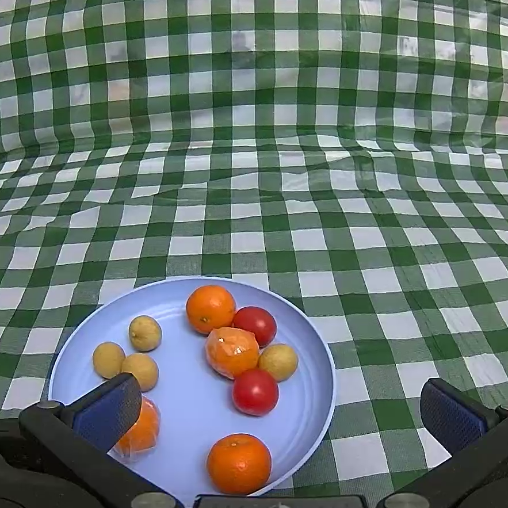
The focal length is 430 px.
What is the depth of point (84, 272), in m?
0.400
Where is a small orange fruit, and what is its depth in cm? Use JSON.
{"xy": [238, 462], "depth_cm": 22.6}
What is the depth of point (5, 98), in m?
0.531
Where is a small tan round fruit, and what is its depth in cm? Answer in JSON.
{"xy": [279, 361], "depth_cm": 29.8}
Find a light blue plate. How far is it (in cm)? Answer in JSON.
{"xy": [190, 394], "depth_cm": 29.7}
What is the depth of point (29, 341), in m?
0.331
